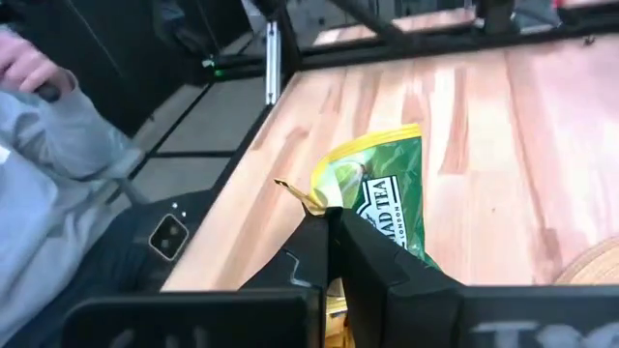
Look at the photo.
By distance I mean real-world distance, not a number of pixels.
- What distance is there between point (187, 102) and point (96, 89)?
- About 0.73 metres apart.
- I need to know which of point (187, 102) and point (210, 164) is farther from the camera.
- I'd go with point (187, 102).
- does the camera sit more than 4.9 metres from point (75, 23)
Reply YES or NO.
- NO
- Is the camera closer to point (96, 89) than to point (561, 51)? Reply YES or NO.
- NO
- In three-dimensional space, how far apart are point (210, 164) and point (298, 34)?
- roughly 1.63 metres
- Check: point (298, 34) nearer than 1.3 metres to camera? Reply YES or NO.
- YES
